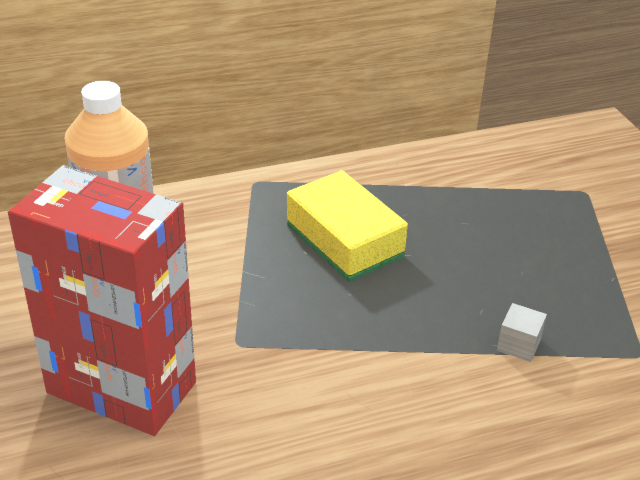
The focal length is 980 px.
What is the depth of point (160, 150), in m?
1.253
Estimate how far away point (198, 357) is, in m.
0.751
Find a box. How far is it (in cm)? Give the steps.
Position in the image: (107, 295)
Opposite edges: (28, 306), (189, 294)
Span in pixels = sqrt((189 - 28)^2 + (306 - 294)^2) = 161 px
Real span: about 10.8 cm
Distance = focal length * real span / span in pixels = 980 * 10.8 / 161 = 65.7 cm
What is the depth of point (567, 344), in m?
0.773
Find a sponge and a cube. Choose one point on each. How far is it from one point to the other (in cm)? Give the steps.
Sponge: at (346, 225), depth: about 82.1 cm
Cube: at (521, 332), depth: about 74.4 cm
Difference in the image plane: about 15.4 cm
Depth difference = 82.1 - 74.4 = 7.7 cm
Total distance = sqrt(difference in the image plane^2 + depth difference^2) = sqrt(15.4^2 + 7.7^2) = 17.2 cm
